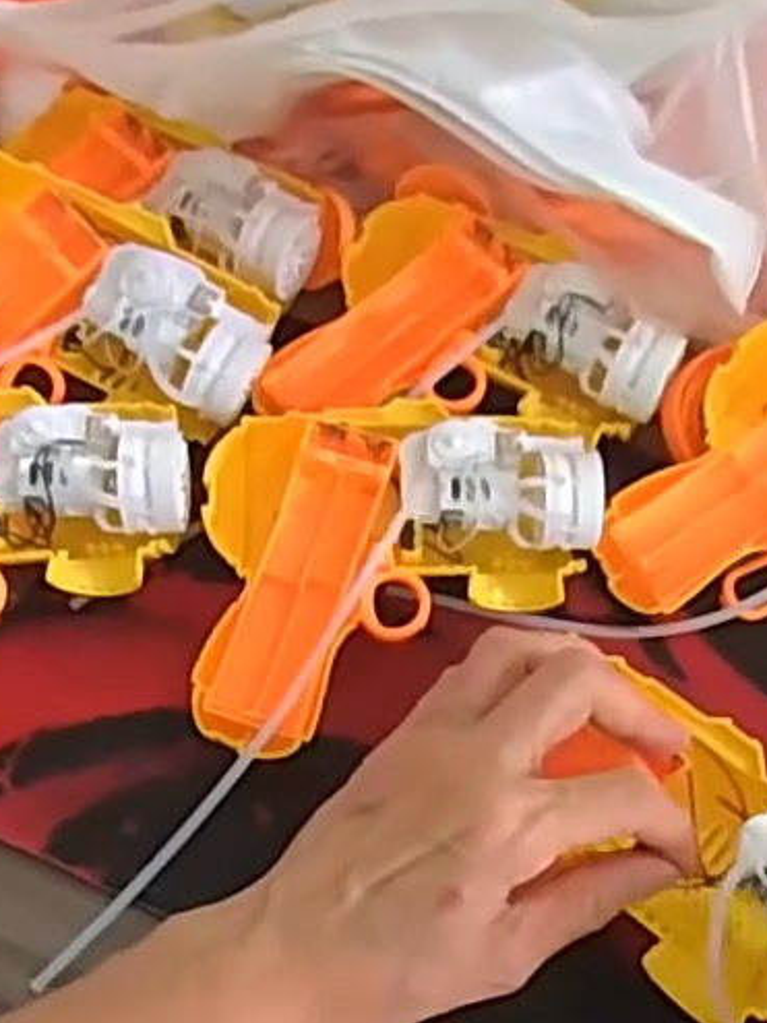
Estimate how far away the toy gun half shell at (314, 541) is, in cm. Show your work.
Edges: (225, 563), (581, 565)
Physical size: about 12.1 cm
Size in the image = sqrt((581 - 225)^2 + (565 - 563)^2) = 356 px
Focal length: about 1190 px
Distance = focal length * physical size / size in the image = 1190 * 12.1 / 356 = 40.4 cm
